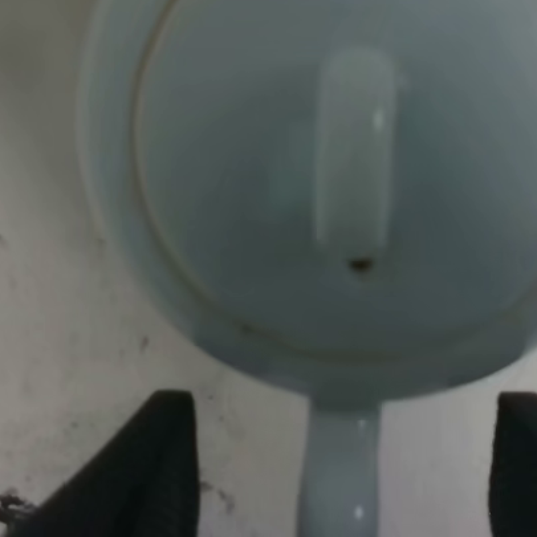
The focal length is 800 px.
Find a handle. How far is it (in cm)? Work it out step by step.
Pixel: (353, 493)
Endpoints: (304, 469), (377, 470)
Apparent size = √((377 - 304)² + (470 - 469)²) = 73 px
Real size ≈ 1.6 cm
Distance from the camera = focal length × real size / apparent size = 800 × 1.6 / 73 = 17.5 cm
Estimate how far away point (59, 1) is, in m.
0.157
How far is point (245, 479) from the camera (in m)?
0.176
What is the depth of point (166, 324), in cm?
16.9
